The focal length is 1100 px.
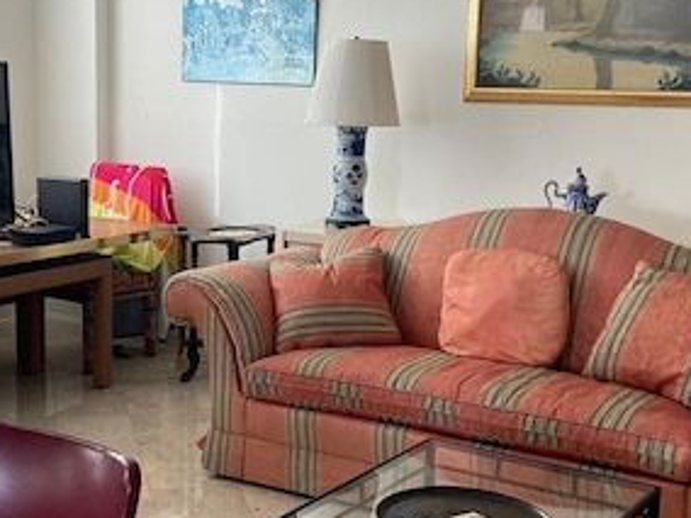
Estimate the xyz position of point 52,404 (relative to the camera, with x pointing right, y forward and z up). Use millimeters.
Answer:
(-1174, 4324, -584)

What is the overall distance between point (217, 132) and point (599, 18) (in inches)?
70.9

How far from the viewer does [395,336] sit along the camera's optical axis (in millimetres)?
3739

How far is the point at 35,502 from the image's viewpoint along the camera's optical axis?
1.68 meters

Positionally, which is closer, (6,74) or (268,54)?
(6,74)

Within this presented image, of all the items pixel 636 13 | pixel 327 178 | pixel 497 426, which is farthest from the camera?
pixel 327 178

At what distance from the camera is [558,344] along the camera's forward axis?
347cm

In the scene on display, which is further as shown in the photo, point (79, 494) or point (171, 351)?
point (171, 351)

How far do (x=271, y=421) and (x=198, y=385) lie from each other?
1.29 metres

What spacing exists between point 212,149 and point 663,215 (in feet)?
6.71

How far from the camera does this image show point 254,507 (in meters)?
3.37

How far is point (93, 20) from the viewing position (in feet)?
17.4

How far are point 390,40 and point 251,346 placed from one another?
1.68 metres

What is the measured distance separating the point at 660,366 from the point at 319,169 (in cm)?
206

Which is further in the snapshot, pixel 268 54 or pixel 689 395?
pixel 268 54

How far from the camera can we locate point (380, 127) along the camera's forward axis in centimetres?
453

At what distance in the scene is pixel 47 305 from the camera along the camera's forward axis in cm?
580

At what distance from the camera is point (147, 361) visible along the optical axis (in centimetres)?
505

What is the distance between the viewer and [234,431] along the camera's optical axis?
3.54 meters

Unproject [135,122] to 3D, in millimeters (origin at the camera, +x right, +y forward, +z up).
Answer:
(-1033, 5363, 667)

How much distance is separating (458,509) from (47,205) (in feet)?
8.86

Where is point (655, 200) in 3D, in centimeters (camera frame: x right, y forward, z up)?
(113, 418, 21)

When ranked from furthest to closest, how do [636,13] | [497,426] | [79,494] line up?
[636,13] → [497,426] → [79,494]
